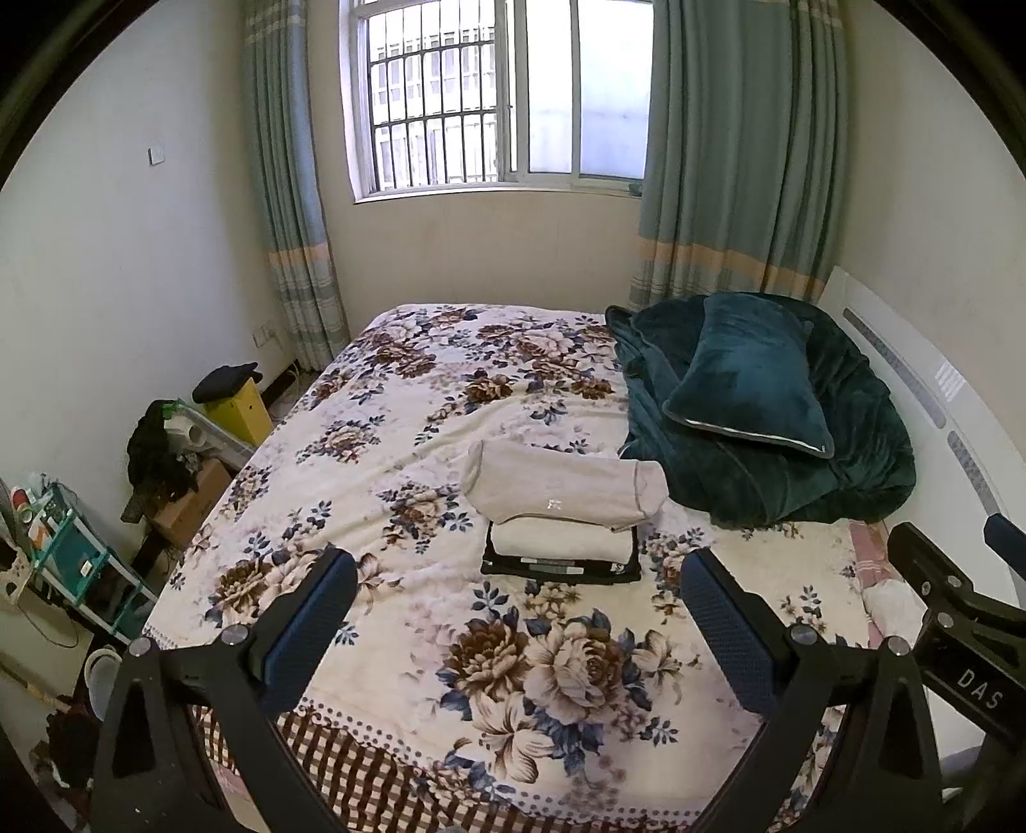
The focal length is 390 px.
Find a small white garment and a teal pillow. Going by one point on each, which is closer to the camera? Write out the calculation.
Small white garment: pixel (507, 478), depth: about 68.7 cm
Teal pillow: pixel (746, 386), depth: about 77.1 cm
Comparison: 68.7 < 77.1
Closer: small white garment
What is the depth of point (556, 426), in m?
1.026
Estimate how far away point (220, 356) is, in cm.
154.4
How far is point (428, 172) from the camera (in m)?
1.649
